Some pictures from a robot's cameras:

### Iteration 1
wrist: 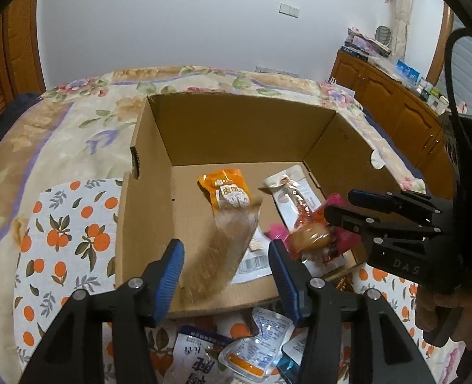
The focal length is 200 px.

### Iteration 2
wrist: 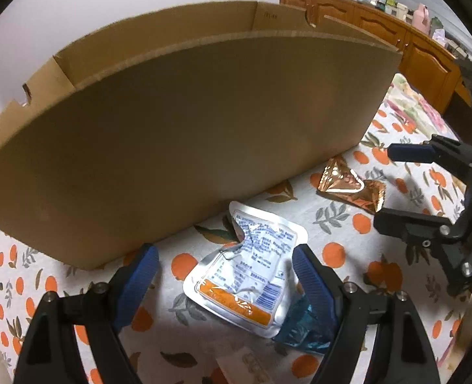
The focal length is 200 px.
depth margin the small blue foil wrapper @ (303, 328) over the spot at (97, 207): 2.1 centimetres
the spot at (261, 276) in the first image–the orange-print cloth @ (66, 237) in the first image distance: 26.8 centimetres
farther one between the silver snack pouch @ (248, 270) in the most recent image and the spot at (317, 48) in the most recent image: the silver snack pouch @ (248, 270) in the most recent image
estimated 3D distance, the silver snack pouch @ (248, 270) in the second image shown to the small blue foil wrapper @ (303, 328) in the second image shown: 5.3 centimetres
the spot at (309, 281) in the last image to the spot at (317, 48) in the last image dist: 10.9 centimetres
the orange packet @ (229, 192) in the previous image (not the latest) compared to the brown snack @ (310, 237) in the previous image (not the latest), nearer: the brown snack
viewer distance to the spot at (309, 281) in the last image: 9.0 centimetres
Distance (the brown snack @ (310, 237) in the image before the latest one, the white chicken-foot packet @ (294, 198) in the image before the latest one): 8.5 centimetres
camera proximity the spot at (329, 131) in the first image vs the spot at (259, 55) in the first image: the spot at (329, 131) in the first image
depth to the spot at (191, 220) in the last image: 13.8 centimetres
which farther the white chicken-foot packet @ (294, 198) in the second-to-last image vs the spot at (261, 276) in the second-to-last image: the white chicken-foot packet @ (294, 198) in the second-to-last image
